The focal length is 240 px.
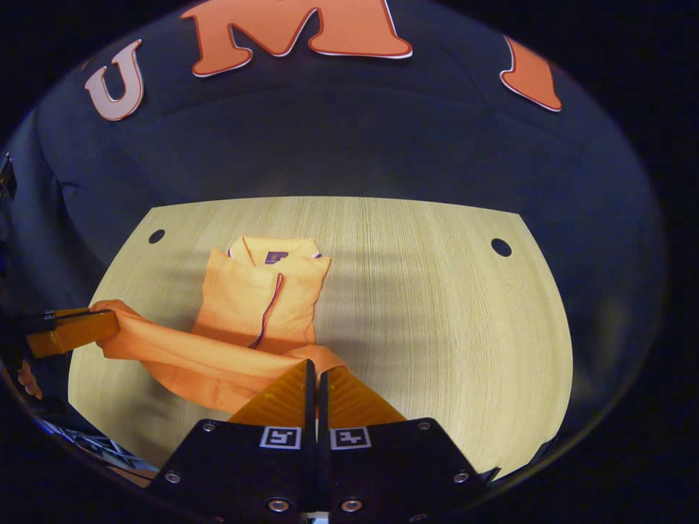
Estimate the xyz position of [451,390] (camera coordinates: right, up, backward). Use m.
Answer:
(0.146, -0.192, -0.253)

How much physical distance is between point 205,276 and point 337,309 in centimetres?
24.6

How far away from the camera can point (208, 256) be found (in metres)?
0.41

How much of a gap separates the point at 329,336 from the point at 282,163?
391 millimetres

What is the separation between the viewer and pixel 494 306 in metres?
0.35

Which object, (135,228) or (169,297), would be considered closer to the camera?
(169,297)

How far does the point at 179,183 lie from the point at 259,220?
0.28 m

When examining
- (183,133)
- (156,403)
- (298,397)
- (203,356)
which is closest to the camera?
(298,397)

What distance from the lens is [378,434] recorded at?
0.06 metres

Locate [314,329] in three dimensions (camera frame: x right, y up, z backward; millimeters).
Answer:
(-48, -109, -318)

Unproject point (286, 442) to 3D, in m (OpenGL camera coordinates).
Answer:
(-0.018, -0.070, -0.055)

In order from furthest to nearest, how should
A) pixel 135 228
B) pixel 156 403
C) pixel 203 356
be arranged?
pixel 135 228
pixel 156 403
pixel 203 356

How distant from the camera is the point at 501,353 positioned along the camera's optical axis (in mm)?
290

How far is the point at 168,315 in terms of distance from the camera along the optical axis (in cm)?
30.8

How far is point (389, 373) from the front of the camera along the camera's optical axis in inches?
10.76

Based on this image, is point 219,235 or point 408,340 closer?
point 408,340

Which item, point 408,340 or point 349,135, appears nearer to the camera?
point 408,340

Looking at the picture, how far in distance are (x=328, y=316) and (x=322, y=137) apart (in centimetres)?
35.7

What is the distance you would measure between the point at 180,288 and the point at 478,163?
0.65 meters

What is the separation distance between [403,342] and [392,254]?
7.19 inches

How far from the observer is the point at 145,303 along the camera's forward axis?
319 millimetres

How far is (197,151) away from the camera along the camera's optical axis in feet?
1.25

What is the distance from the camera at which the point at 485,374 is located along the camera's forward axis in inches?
10.62
